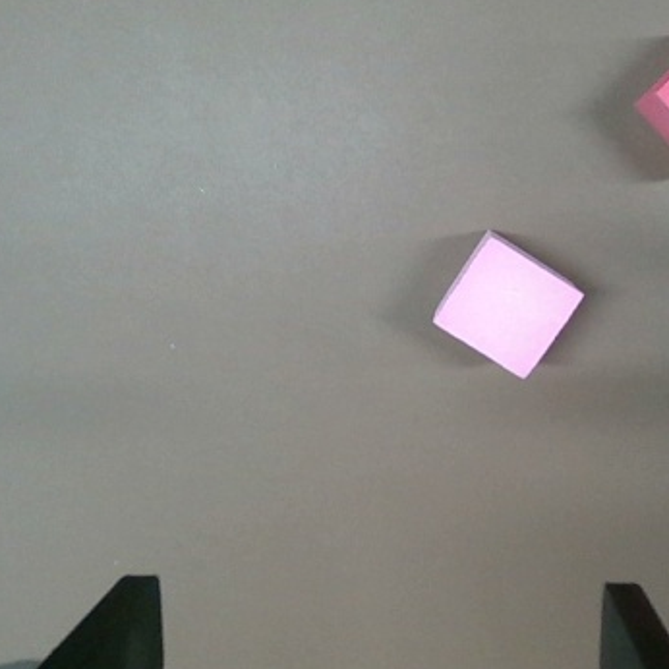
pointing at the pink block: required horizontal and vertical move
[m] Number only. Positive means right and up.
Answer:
(0.054, 0.057)
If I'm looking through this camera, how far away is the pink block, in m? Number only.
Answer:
0.428
